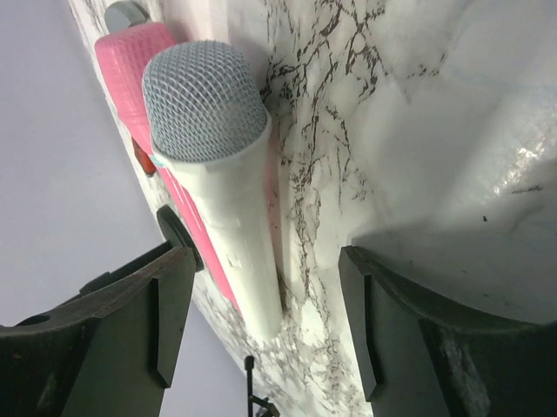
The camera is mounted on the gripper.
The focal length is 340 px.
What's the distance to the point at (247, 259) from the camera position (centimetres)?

19.7

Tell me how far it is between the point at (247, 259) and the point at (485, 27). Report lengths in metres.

0.156

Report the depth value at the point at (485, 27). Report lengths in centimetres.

6.8

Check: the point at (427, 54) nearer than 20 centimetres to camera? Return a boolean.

true

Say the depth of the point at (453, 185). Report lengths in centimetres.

9.2

